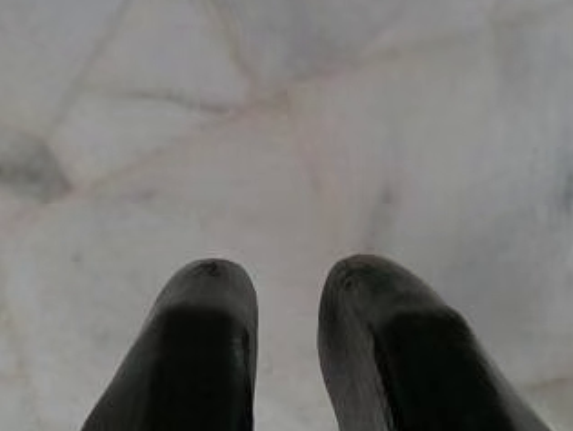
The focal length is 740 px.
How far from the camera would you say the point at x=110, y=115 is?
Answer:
722 millimeters
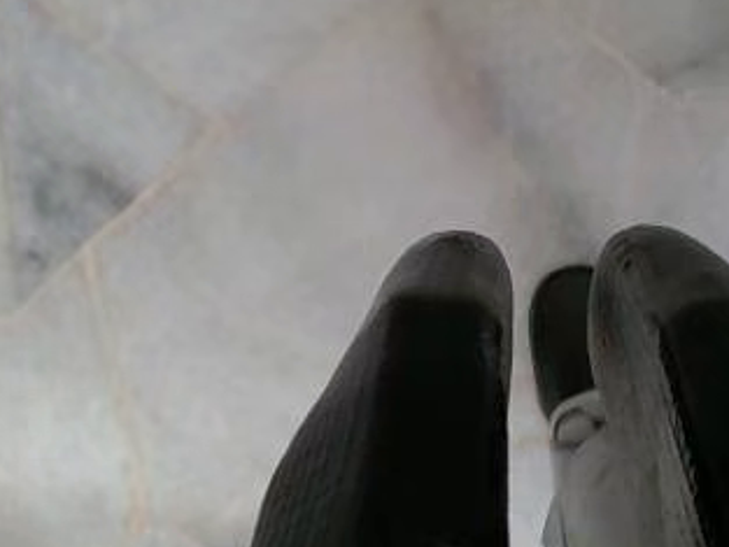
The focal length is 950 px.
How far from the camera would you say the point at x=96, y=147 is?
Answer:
726 millimeters
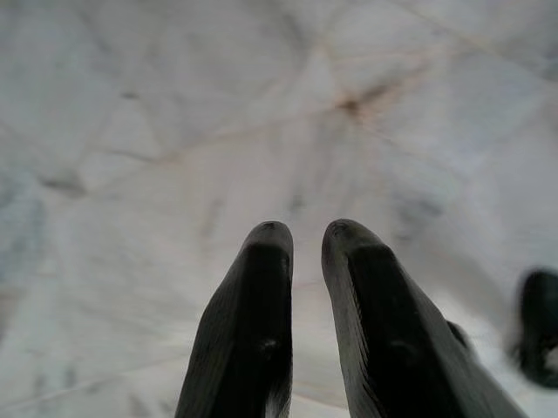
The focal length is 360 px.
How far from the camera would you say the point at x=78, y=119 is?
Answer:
825 millimeters
